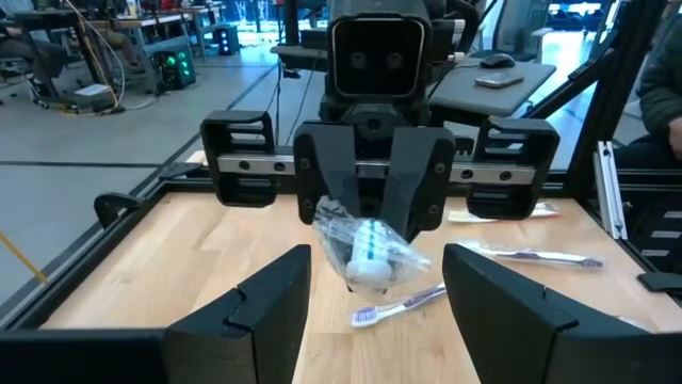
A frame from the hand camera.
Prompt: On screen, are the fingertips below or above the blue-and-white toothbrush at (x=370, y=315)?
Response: above

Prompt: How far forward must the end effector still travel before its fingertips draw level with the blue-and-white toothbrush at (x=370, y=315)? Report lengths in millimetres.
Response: 209

